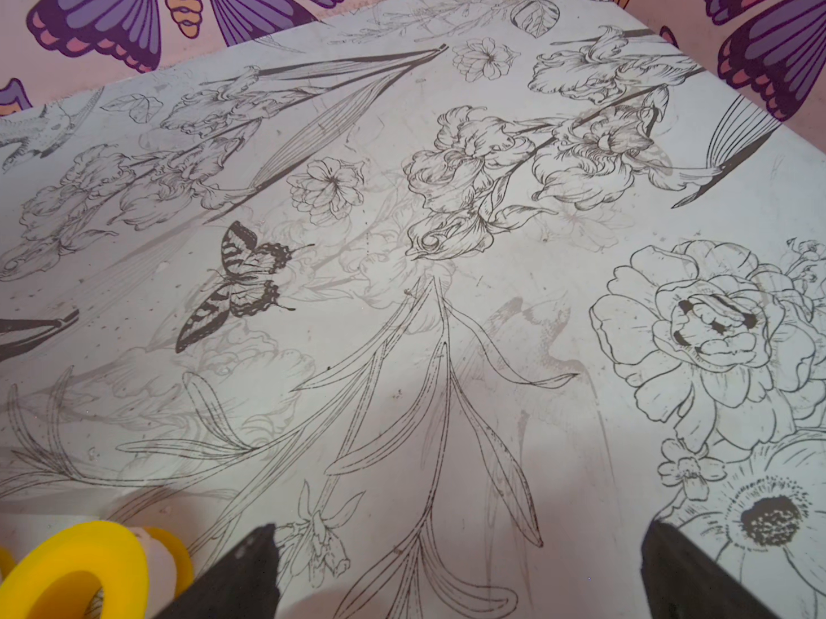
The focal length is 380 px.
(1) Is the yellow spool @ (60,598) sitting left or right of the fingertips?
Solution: Hmm, left.
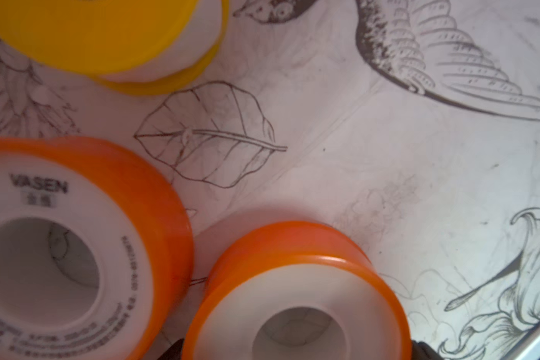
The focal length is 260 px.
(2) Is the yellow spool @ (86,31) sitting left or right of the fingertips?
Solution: Hmm, left.
